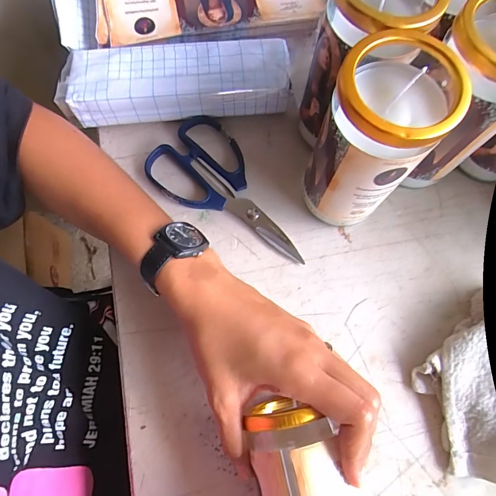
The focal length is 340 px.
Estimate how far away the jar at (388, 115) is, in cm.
25.1
